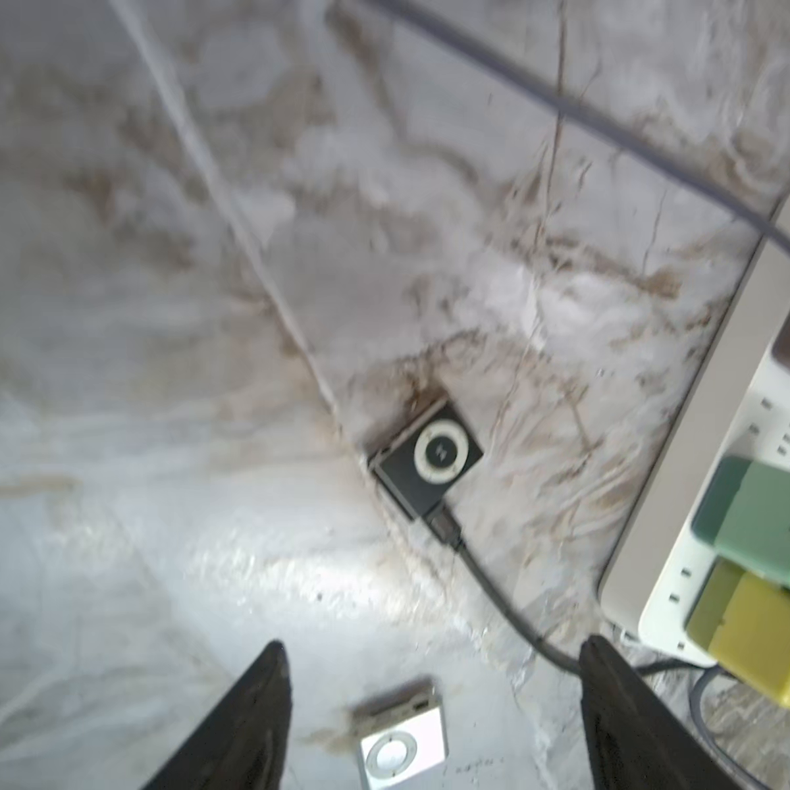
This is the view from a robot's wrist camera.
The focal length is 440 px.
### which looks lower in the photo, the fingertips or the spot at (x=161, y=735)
The spot at (x=161, y=735).

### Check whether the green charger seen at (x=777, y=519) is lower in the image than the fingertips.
No.

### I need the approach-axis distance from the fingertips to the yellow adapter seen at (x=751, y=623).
79 mm.

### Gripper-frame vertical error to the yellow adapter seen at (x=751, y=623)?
Down by 86 mm.

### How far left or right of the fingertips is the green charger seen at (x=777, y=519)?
Right by 147 mm.

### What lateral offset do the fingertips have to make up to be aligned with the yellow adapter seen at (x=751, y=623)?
Right by 147 mm.

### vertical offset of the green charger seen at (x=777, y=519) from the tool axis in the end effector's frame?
Down by 36 mm.

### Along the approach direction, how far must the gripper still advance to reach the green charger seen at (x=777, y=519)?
87 mm.

